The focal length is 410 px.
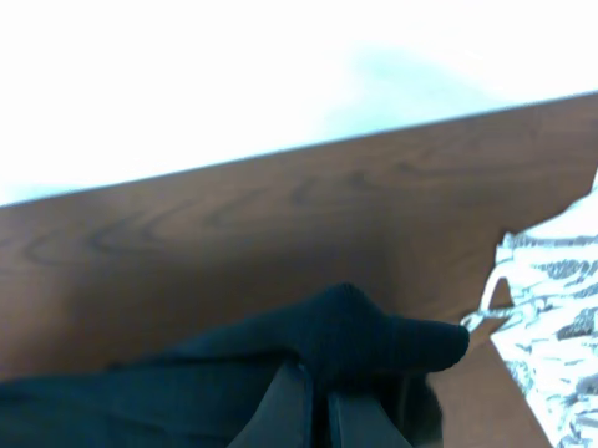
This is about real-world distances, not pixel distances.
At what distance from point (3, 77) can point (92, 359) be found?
374 millimetres

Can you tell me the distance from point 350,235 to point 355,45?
25.0cm

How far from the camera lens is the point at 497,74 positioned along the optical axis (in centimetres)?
55.3

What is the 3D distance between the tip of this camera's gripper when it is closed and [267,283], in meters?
0.474

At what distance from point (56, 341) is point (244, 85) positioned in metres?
0.446

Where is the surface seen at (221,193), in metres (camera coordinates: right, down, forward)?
(-0.123, -0.049, 0.650)

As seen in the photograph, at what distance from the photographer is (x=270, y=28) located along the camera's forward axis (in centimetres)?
46.7

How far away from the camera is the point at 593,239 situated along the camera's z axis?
476 mm

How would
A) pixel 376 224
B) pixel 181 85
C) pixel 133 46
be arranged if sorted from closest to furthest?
pixel 133 46, pixel 181 85, pixel 376 224

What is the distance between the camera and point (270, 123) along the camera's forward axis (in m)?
0.607

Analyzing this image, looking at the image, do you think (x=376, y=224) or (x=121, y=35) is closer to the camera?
(x=121, y=35)

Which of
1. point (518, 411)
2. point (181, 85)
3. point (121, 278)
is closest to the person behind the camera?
point (518, 411)

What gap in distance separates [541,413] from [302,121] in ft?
1.573

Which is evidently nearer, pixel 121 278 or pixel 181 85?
pixel 181 85

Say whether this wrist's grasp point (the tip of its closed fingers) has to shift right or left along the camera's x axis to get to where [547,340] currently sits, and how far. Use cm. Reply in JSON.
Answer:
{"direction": "right", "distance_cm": 27.4}

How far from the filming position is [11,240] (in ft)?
2.266

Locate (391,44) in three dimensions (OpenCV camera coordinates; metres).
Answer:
(0.116, -0.225, 0.497)

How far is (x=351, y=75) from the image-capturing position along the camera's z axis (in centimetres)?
53.7

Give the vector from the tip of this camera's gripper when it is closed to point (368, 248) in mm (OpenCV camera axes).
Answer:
(91, -1, 462)

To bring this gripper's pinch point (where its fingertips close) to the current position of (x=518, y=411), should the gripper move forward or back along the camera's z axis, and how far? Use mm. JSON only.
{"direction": "forward", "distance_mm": 337}

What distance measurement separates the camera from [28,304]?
24.67 inches

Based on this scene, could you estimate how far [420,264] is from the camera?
531 mm

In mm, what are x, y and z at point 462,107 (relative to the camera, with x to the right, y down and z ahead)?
(252, -179, 606)

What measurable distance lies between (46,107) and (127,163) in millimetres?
140

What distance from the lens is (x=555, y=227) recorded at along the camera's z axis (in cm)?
50.7

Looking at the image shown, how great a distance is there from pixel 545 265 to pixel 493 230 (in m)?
0.078
